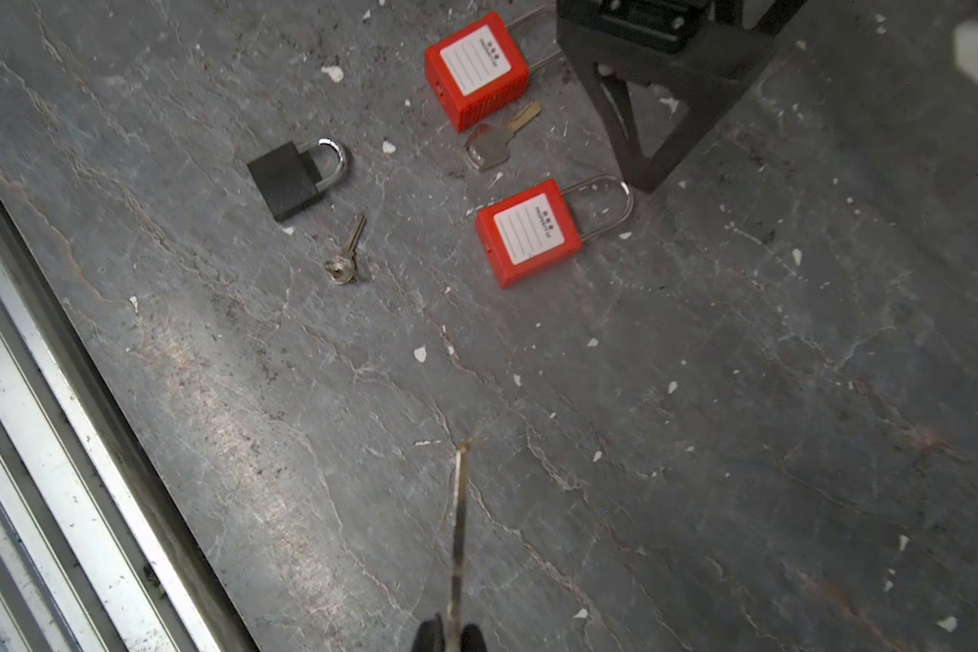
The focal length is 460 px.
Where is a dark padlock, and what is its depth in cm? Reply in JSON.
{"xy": [292, 185], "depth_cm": 24.8}
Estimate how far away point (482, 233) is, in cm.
24.9
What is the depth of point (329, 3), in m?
0.270
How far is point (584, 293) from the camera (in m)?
0.263
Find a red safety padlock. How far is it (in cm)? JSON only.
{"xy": [529, 234], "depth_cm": 24.3}
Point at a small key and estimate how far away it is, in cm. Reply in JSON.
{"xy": [488, 143], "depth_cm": 26.5}
